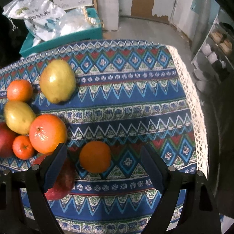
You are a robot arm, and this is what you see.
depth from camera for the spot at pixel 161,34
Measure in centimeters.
Approx. 90.2 centimeters

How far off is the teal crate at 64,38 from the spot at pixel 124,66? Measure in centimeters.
Approx. 27.4 centimeters

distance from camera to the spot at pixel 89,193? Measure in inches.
Approx. 5.7 inches

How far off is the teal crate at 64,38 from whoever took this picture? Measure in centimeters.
Approx. 29.6 centimeters

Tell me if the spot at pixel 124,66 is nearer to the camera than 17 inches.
Yes

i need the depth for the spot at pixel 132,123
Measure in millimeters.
Approx. 191 millimeters

